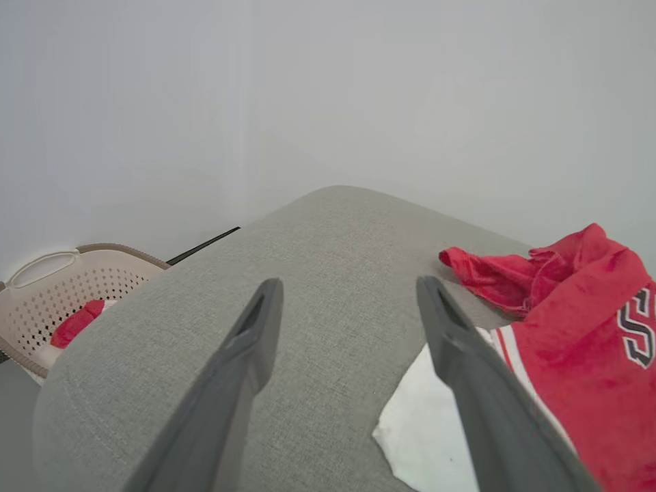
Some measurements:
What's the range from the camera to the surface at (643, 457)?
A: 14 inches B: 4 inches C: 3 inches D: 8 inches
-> D
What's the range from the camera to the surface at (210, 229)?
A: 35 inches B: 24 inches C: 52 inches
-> A
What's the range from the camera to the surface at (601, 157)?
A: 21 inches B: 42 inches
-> A
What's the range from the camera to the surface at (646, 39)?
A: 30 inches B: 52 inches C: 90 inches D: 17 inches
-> D
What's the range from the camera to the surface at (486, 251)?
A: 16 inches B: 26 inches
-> A
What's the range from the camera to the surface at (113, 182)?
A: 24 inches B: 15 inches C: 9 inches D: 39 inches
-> A
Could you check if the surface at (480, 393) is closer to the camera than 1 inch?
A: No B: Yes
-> A
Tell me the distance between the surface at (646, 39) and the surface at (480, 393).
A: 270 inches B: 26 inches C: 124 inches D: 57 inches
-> B
